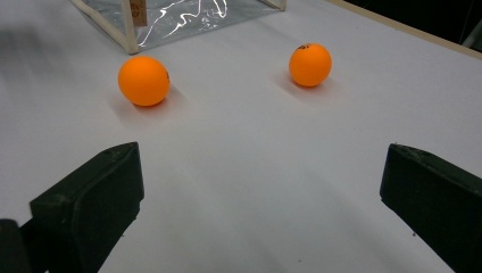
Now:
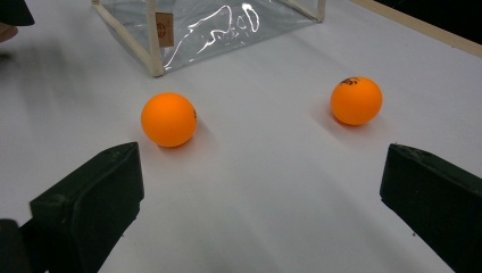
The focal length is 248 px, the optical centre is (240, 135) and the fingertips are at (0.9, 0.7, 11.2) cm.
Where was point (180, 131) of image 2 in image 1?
[154, 91]
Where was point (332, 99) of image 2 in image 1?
[290, 65]
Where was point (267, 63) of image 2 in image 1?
[235, 41]
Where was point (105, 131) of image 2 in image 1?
[84, 97]
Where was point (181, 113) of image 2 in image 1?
[154, 74]
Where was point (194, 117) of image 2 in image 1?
[167, 78]
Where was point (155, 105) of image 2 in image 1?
[131, 66]
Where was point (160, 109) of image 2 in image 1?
[136, 71]
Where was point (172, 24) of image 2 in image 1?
[145, 5]
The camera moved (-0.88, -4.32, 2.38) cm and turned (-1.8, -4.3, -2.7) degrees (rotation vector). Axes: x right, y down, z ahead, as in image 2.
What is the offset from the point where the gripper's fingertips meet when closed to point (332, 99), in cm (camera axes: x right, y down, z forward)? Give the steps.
Same point in image 1: (290, 65)
Lens distortion: small
With the camera's turn undone = (290, 65) rotated by (1.8, 4.3, 2.7) degrees = (314, 58)
Shift in y = 58 − 99 = -41 px
Pixels from centre = 58 − 135 = -77 px
Depth = (focal length × move down − pixels from centre × move ahead) ÷ shift = (248 × (-4.32) − (-77) × 2.38) ÷ (-41) = (-1071.36 − (-183.26)) ÷ (-41) = -888.1 ÷ (-41) = 21.7 cm
Right of the camera = (x − centre x) × depth ÷ focal length = (332 − 240) × 21.7 ÷ 248 = 8.0 cm
Down from the camera = (y − centre y) × depth ÷ focal length = (99 − 135) × 21.7 ÷ 248 = -3.1 cm
Offset = (right, down, depth) − fingertips = (8.0, -3.1, 21.7) − (0.9, 0.7, 11.2) = (7.1, -3.8, 10.5) cm
If I closed now, would that point be between the fingertips? no
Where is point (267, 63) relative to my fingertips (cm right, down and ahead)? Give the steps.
Same point in image 1: (235, 41)
Lens distortion: small
With the camera's turn undone = (235, 41) rotated by (1.8, 4.3, 2.7) degrees = (258, 32)
Shift in y = 32 − 63 = -31 px
Pixels from centre = 32 − 135 = -103 px
Depth = (focal length × move down − pixels from centre × move ahead) ÷ shift = (248 × (-4.32) − (-103) × 2.38) ÷ (-31) = (-1071.36 − (-245.14)) ÷ (-31) = -826.22 ÷ (-31) = 26.7 cm
Right of the camera = (x − centre x) × depth ÷ focal length = (267 − 240) × 26.7 ÷ 248 = 2.9 cm
Down from the camera = (y − centre y) × depth ÷ focal length = (63 − 135) × 26.7 ÷ 248 = -7.8 cm
Offset = (right, down, depth) − fingertips = (2.9, -7.8, 26.7) − (0.9, 0.7, 11.2) = (2.0, -8.5, 15.5) cm
If I closed now, would that point be between the fingertips? no
